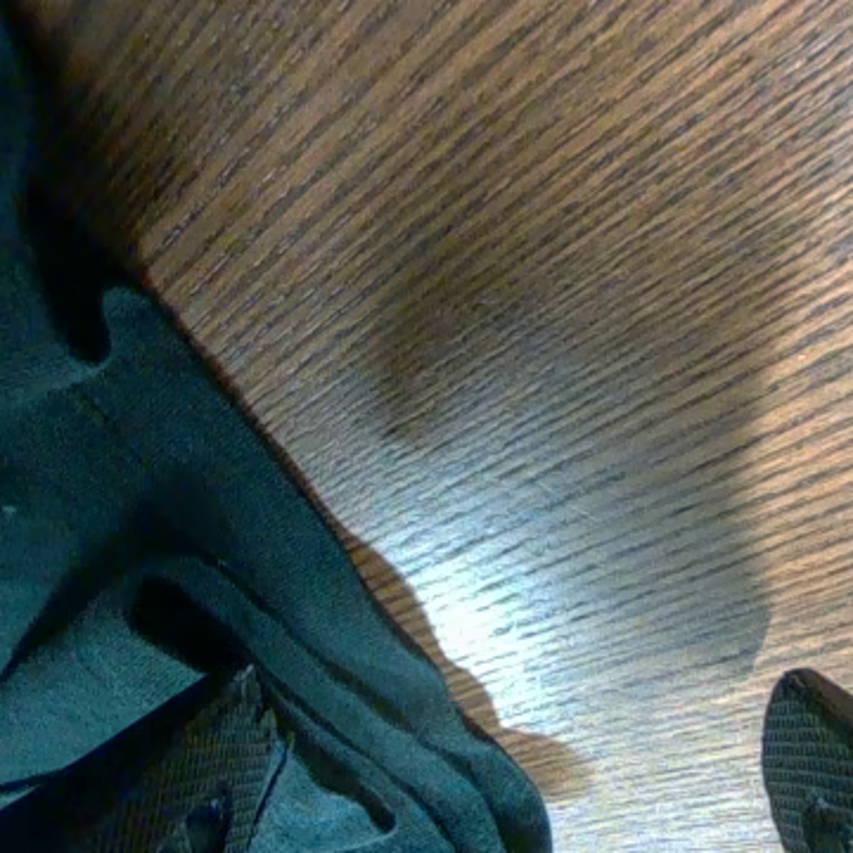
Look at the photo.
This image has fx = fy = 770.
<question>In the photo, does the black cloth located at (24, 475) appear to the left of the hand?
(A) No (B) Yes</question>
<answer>(B)</answer>
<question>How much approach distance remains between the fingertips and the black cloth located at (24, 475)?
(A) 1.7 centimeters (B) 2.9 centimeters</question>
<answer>(B)</answer>
